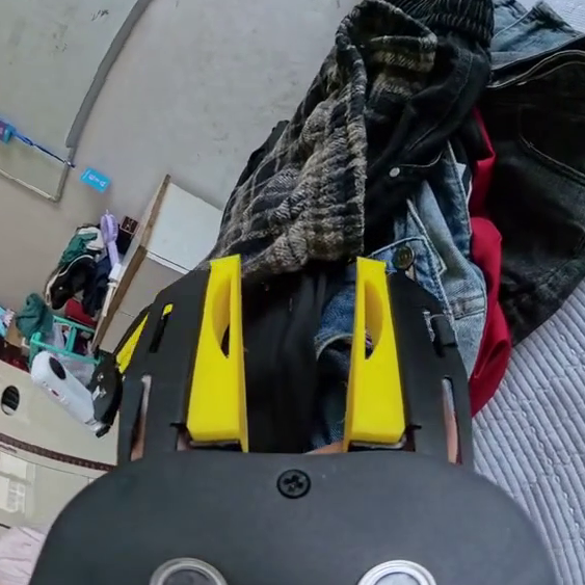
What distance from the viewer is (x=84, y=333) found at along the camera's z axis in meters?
1.678

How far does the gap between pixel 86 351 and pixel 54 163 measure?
128.1 centimetres

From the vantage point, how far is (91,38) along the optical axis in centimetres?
61.9

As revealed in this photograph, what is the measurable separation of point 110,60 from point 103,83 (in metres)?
0.095

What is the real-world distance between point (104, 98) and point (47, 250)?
3.069 ft

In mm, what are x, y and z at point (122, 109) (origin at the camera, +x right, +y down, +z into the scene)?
(-679, -690, 875)

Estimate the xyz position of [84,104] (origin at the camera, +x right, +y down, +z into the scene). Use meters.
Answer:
(-0.818, -0.693, 0.798)

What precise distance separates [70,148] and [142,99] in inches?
15.36

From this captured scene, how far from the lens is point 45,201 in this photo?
106.3 cm

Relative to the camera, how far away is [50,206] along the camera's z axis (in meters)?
1.089

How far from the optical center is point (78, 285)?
1.052m

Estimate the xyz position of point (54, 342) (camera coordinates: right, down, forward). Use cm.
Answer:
(-156.9, 37.4, 154.8)

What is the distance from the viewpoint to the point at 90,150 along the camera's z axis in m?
0.959

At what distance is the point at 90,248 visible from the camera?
1.063 meters

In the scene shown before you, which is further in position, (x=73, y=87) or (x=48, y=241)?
(x=48, y=241)

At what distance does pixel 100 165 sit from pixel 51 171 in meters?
0.253

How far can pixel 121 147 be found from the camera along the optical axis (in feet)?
3.245

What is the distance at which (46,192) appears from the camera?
1025 mm

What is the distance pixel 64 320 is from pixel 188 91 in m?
1.597

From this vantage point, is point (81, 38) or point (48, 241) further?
point (48, 241)
